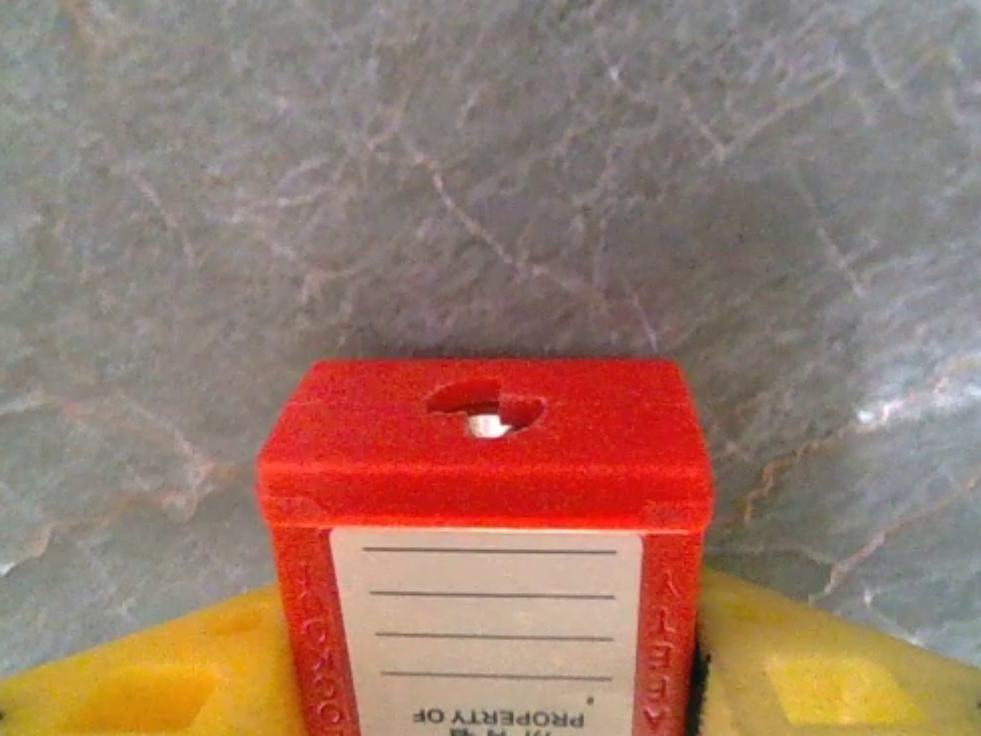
What tool-frame translation puts the tip on the red lock (inches)? Reply in plain English. Move the gripper 0 inches to the left, 1 inch up and 1 inch back.
